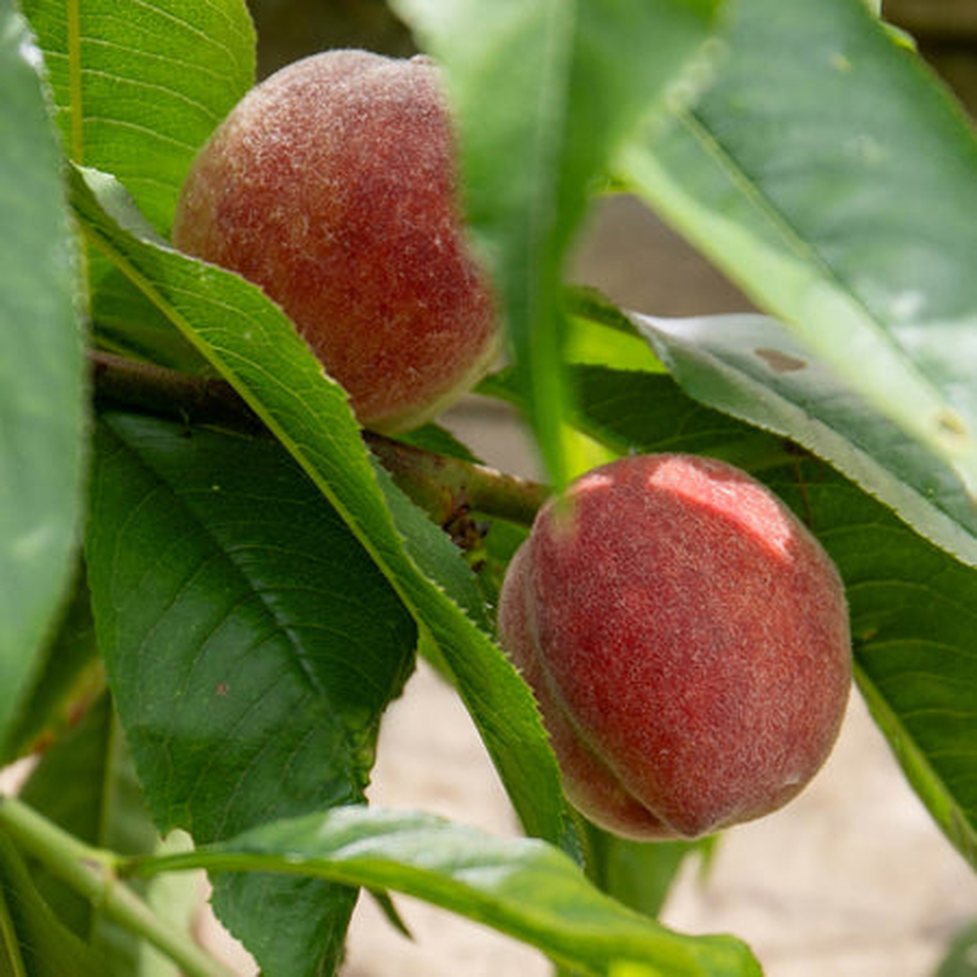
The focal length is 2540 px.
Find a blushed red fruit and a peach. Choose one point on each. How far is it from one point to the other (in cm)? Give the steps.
Blushed red fruit: pixel (352, 229), depth ≈ 42.0 cm
Peach: pixel (678, 645), depth ≈ 42.1 cm
Offset in the image plane ≈ 8.7 cm
Depth offset = 42.1 − 42.0 = 0.1 cm
Total distance = √(offset in the image plane² + depth offset²) = √(8.7² + 0.1²) = 8.7 cm
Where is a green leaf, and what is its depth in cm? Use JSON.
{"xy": [346, 487], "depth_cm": 39.2}
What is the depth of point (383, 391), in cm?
43.7
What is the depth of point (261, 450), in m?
0.437
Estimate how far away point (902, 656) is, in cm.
48.4
